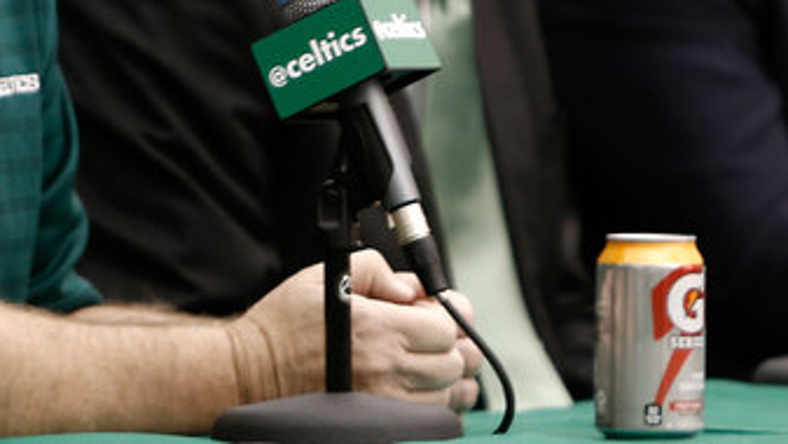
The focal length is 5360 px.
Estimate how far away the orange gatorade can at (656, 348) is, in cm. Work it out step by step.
Edge pixels: (650, 234), (650, 437)
Physical size: about 20.1 cm
Size in the image = 437 - 234 = 203 px
Depth = focal length * physical size / size in the image = 5360 * 20.1 / 203 = 530.7 cm
